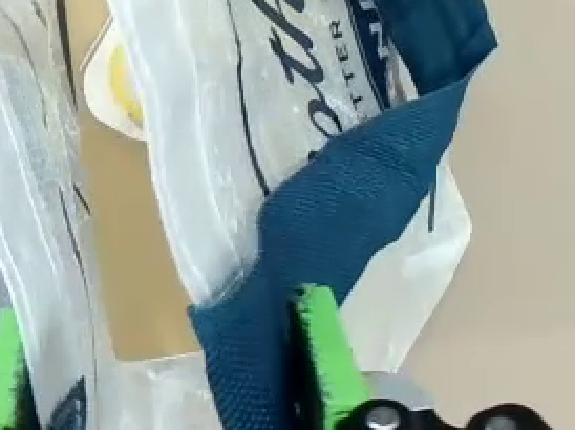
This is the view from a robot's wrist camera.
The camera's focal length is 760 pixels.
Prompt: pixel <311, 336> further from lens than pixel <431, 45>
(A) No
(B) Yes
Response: (A)

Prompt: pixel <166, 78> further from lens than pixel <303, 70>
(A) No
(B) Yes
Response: (A)

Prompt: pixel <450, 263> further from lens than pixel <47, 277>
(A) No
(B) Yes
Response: (B)

